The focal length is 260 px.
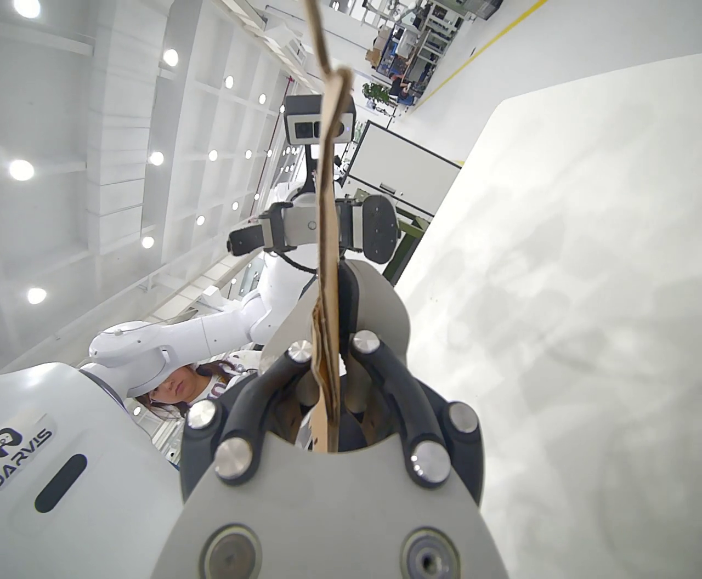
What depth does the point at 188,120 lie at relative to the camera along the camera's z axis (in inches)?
180.56

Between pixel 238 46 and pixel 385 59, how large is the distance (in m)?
2.840

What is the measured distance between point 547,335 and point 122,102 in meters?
5.306

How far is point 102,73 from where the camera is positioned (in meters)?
3.043

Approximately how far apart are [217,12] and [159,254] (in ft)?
14.601

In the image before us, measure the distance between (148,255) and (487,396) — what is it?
6.202 meters

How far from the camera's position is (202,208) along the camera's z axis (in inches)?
228.19

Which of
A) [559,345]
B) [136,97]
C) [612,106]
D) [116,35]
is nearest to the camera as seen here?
[559,345]

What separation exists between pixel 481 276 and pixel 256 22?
20.222 ft

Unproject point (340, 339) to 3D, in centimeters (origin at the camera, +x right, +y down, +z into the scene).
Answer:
(-0.2, 2.4, 9.6)

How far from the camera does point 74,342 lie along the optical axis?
12.546 feet

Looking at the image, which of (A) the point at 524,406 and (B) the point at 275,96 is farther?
(B) the point at 275,96

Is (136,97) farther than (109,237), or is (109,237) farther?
(109,237)

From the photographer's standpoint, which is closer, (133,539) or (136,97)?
(133,539)

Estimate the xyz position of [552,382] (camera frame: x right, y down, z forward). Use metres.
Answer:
(0.170, 0.089, 0.203)

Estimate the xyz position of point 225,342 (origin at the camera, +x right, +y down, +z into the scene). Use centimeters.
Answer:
(-25.6, 14.5, 55.0)

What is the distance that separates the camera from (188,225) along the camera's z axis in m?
5.675

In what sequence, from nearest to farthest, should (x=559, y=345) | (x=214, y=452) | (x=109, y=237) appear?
(x=214, y=452)
(x=559, y=345)
(x=109, y=237)

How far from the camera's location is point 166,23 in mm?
3355

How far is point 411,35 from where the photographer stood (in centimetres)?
404.8

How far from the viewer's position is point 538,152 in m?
0.325

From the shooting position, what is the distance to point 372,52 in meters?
4.496

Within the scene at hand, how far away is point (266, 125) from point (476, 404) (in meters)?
7.902
